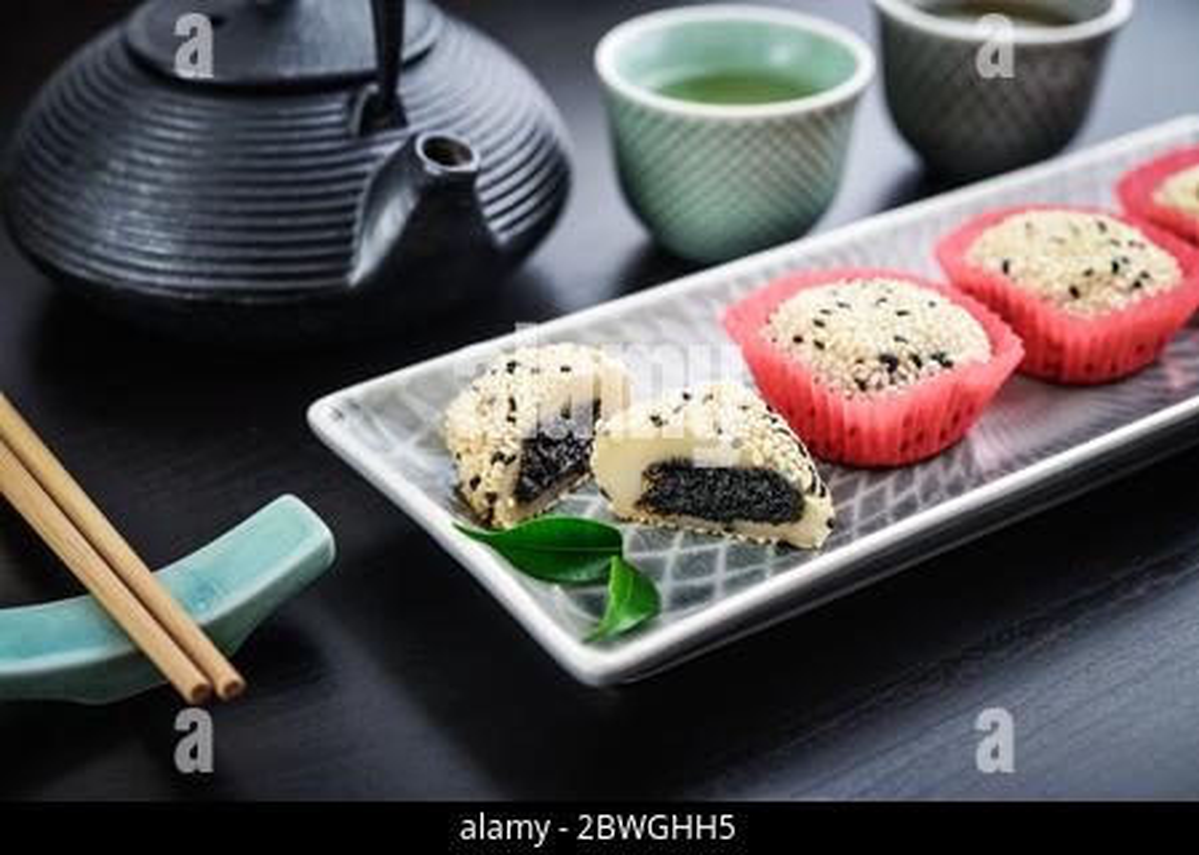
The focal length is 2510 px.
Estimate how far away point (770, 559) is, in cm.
44.9
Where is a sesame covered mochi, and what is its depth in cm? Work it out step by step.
Pixel: (871, 362)
Edges: (730, 335), (1002, 383)
Apparent size = √((1002 − 730)² + (383 − 335)²) = 276 px
True size ≈ 5.3 cm
Distance = focal length × true size ÷ apparent size = 2510 × 5.3 ÷ 276 = 48.2 cm
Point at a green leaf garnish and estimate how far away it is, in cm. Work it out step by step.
Pixel: (556, 549)
Edges: (455, 525), (620, 551)
Apparent size = √((620 − 455)² + (551 − 525)²) = 167 px
True size ≈ 2.9 cm
Distance = focal length × true size ÷ apparent size = 2510 × 2.9 ÷ 167 = 43.6 cm
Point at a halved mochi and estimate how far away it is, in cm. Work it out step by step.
Pixel: (711, 468)
Edges: (596, 436), (831, 500)
Apparent size = √((831 − 596)² + (500 − 436)²) = 244 px
True size ≈ 4.4 cm
Distance = focal length × true size ÷ apparent size = 2510 × 4.4 ÷ 244 = 45.3 cm
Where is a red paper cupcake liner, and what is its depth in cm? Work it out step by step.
Pixel: (882, 412)
Edges: (746, 359), (986, 404)
Apparent size = √((986 − 746)² + (404 − 359)²) = 244 px
True size ≈ 4.6 cm
Distance = focal length × true size ÷ apparent size = 2510 × 4.6 ÷ 244 = 47.3 cm
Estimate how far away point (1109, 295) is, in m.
0.496
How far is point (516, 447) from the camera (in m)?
0.454
